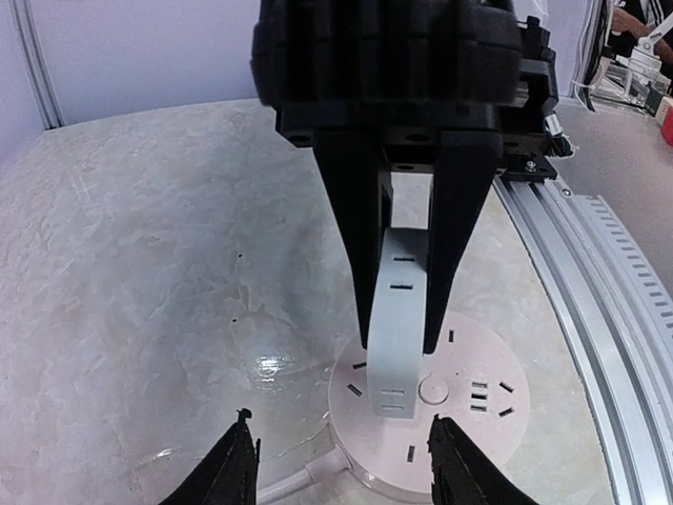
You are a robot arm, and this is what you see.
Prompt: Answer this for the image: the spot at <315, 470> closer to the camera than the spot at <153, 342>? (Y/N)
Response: Y

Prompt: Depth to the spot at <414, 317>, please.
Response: ~10.8 cm

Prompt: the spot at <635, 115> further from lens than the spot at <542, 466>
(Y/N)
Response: Y

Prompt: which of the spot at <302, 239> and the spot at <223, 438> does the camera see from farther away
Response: the spot at <302, 239>

